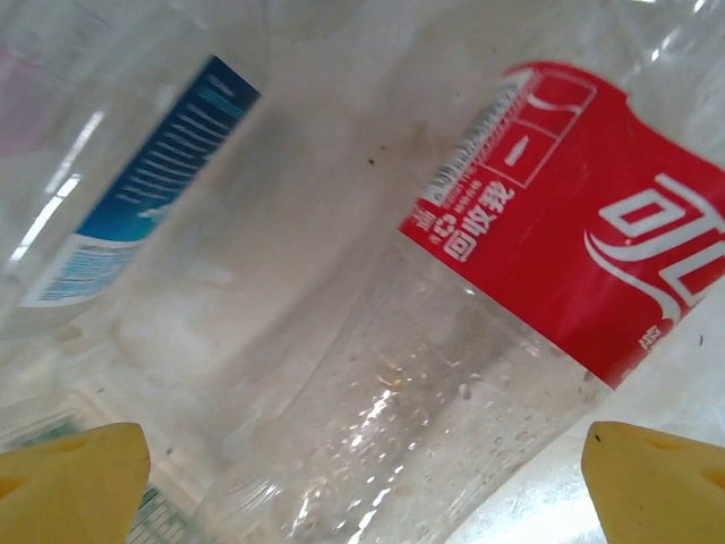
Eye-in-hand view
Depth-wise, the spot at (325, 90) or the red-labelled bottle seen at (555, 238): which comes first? red-labelled bottle seen at (555, 238)
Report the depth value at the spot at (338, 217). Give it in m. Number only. 0.152
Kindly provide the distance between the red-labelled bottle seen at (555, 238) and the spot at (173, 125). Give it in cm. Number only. 10.1
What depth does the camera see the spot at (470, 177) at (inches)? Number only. 3.6
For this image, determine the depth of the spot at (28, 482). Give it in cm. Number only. 6.7
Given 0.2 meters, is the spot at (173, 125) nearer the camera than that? Yes.
